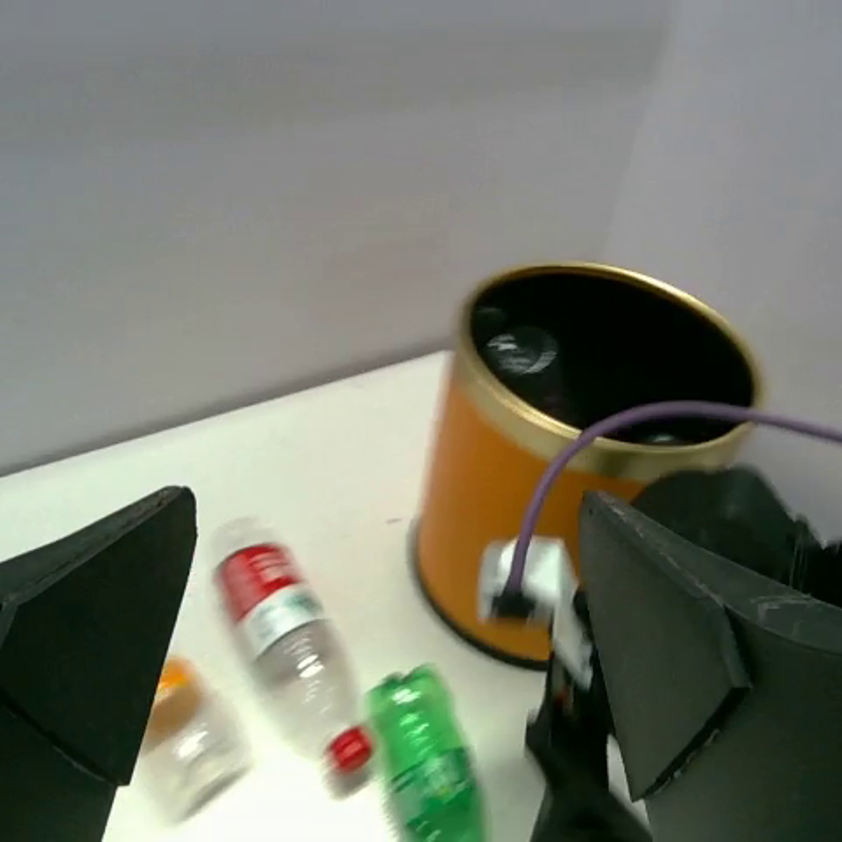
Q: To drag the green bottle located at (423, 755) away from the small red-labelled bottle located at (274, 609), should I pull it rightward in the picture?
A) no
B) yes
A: B
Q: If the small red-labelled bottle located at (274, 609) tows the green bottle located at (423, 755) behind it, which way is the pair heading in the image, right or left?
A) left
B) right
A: A
